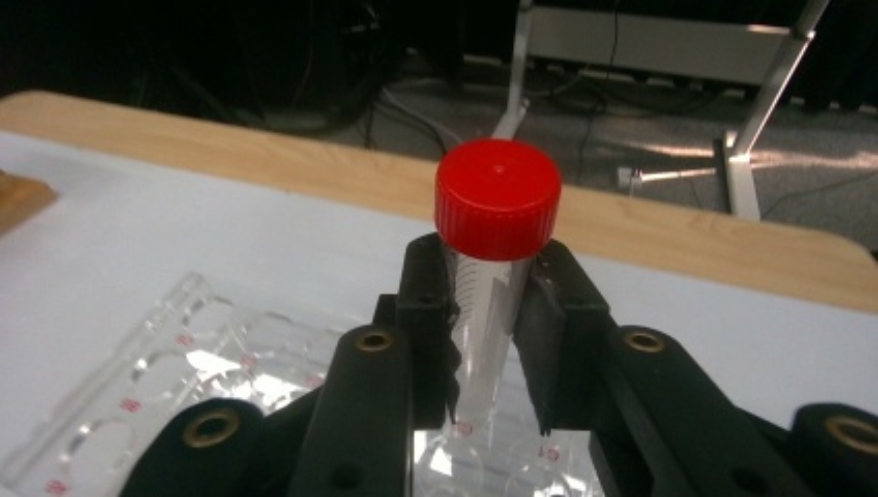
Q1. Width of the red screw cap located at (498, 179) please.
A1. Roughly 1.7 cm.

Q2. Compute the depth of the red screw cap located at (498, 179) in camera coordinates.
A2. Roughly 6.2 cm.

